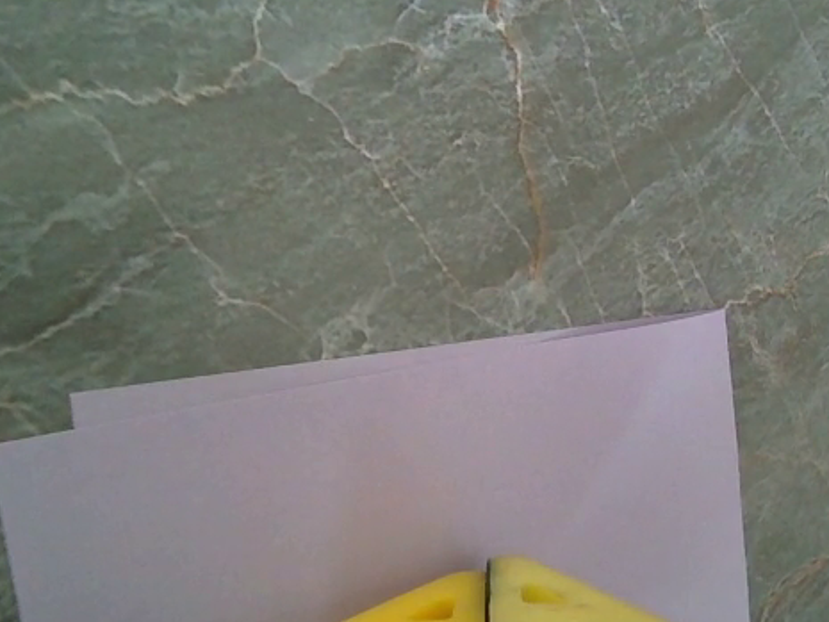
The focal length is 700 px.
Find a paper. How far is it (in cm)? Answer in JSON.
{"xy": [184, 542], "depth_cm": 7.4}
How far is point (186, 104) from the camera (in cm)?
7.3
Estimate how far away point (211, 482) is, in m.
0.076
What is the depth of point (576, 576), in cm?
10.2
